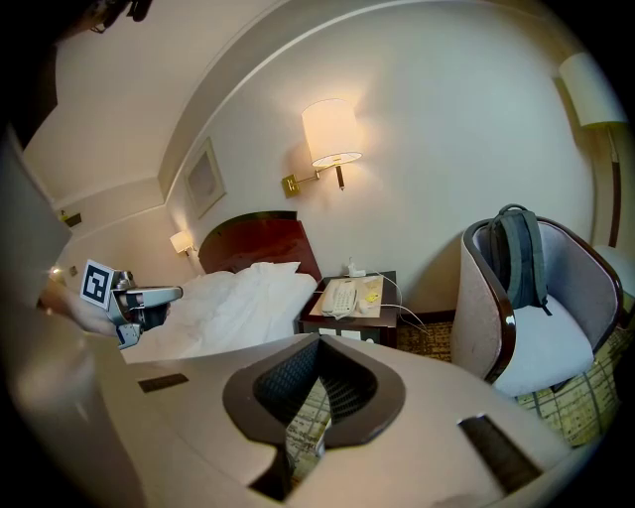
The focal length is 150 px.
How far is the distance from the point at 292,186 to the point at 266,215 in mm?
327

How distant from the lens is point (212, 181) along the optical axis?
121.8cm

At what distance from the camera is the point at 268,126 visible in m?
0.80

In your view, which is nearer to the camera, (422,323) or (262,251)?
(422,323)

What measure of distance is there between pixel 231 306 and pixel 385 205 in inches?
39.49

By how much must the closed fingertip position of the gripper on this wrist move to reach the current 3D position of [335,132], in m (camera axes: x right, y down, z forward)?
(0.083, -0.579, 0.415)

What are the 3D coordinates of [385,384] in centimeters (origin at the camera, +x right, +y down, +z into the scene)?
(2.7, 5.1, 4.7)

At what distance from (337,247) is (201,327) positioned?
94.2cm

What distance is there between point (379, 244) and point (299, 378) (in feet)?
2.95

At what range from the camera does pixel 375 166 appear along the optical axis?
698 mm

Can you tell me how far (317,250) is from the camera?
107.2cm

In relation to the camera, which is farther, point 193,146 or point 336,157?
point 193,146

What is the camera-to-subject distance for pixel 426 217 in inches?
27.51

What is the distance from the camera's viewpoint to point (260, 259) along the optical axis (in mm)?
1331

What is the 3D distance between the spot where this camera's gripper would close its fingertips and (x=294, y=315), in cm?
79.3

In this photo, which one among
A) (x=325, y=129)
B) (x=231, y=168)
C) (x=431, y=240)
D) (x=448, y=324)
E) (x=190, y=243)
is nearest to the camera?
(x=325, y=129)

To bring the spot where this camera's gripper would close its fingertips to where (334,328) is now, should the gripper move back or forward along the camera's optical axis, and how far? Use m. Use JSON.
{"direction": "forward", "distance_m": 0.552}

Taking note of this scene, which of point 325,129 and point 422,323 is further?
point 422,323

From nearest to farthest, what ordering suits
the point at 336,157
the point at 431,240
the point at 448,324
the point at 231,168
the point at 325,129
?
the point at 325,129
the point at 336,157
the point at 431,240
the point at 448,324
the point at 231,168

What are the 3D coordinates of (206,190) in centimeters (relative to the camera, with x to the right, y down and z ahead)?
(-117.8, -72.3, 131.0)

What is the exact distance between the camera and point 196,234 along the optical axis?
1.76m

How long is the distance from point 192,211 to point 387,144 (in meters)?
2.21

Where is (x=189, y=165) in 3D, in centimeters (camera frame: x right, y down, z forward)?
(-153.1, -110.5, 129.5)

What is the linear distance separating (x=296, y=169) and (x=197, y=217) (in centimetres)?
156.7

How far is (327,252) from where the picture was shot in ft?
3.41

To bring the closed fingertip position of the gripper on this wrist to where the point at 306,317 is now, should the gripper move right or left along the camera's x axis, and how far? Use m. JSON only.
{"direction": "left", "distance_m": 0.054}

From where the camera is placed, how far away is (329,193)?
0.86 metres
